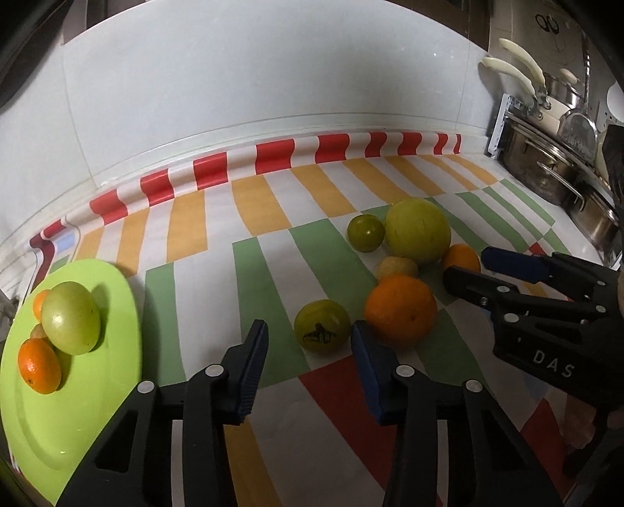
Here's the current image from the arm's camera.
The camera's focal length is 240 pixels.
The surface at column 156, row 270 lies at roughly 166 mm from the camera.
Between the surface at column 148, row 359 and the surface at column 379, row 245, the one lying at greater depth is the surface at column 379, row 245.
The distance between the lens and the surface at column 307, row 300 is 151 mm.
The surface at column 474, row 317 lies at a distance from the surface at column 228, row 191 of about 257 mm.
Of the surface at column 228, row 191 and the surface at column 474, row 317, the more distant from the viewpoint is the surface at column 228, row 191.
The depth at the surface at column 318, row 79 is 223 mm.
The Euclidean distance from the surface at column 156, row 270 to the surface at column 379, row 245 measures 177 mm.
